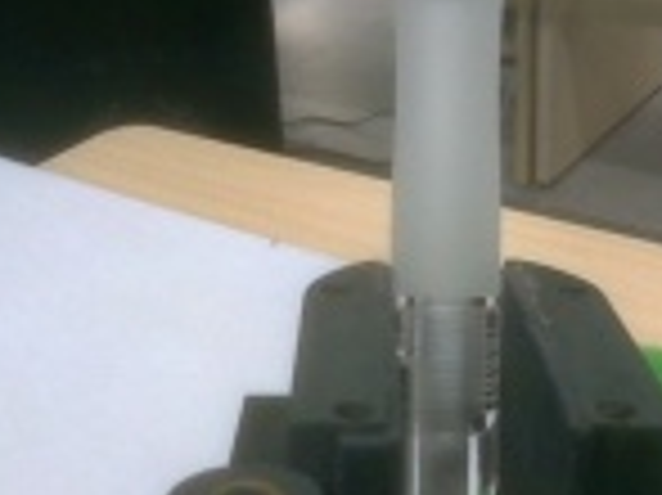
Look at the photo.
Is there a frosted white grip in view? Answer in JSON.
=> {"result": true}
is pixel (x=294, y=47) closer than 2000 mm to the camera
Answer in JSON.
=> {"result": false}
